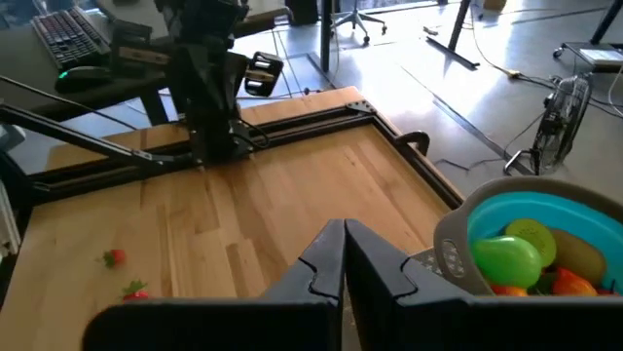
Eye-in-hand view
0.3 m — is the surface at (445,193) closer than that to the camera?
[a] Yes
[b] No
[b]
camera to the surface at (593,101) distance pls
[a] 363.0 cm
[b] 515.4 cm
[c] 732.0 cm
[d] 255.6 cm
[d]
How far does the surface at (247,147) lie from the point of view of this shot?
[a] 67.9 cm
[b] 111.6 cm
[a]
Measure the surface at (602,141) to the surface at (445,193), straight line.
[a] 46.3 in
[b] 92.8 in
[b]
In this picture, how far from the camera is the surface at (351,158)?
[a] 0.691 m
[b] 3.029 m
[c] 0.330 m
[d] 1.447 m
[a]
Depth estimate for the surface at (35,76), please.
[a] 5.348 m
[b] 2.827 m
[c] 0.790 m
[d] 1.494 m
[c]
